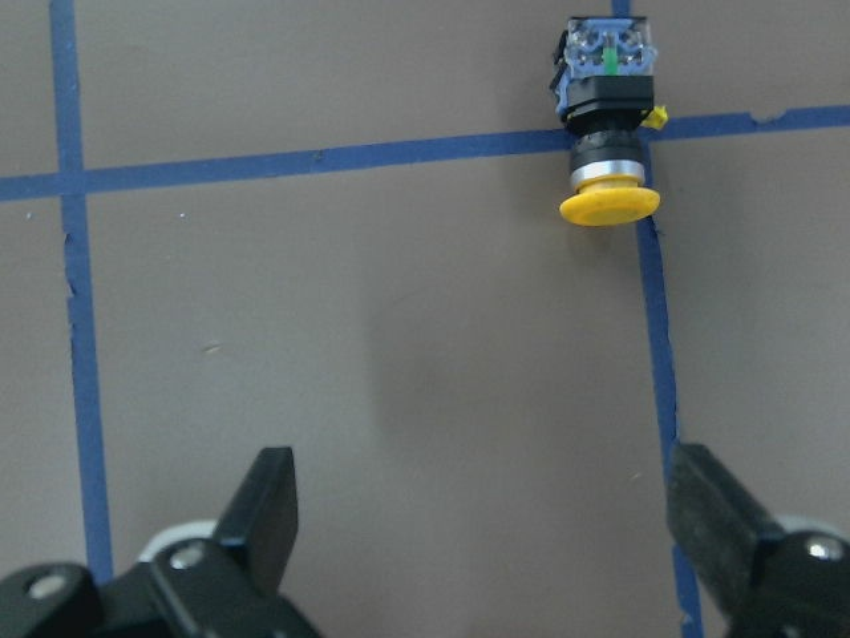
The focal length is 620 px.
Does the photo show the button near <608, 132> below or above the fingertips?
above
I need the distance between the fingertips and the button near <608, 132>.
14.9 centimetres
